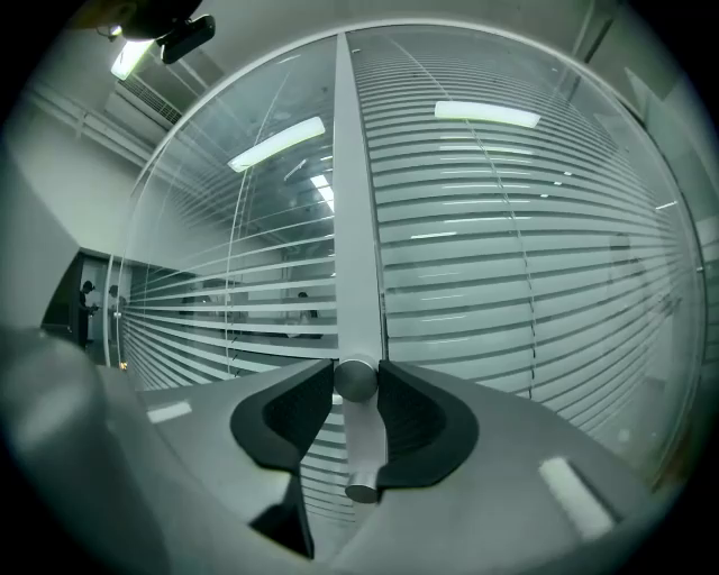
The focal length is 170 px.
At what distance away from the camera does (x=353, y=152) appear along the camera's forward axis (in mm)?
141

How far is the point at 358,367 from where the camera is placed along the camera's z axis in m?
0.116

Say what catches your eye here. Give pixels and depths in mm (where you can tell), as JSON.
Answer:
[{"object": "pale upright frame post", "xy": [358, 226]}, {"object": "round grey metal knob", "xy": [356, 383], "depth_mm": 115}]
